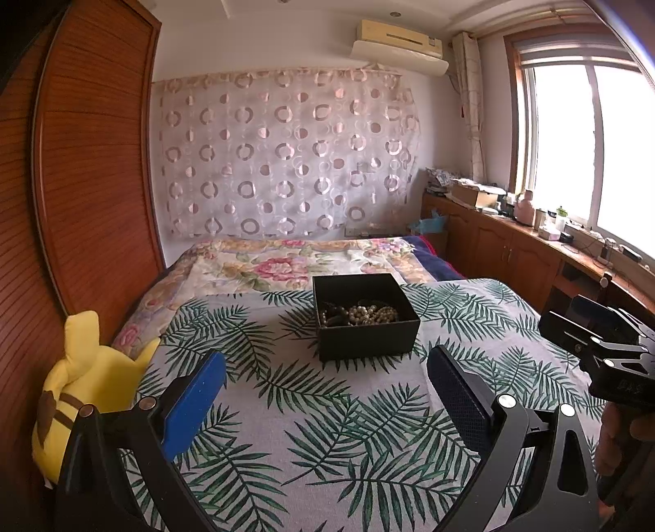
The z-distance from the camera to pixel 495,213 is 147.0 centimetres.
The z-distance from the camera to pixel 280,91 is 160.0 centimetres.
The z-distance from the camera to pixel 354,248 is 143.7 centimetres.
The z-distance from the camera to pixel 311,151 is 188.6 centimetres.
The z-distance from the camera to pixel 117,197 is 72.5 centimetres.
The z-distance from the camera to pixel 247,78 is 149.3 centimetres.
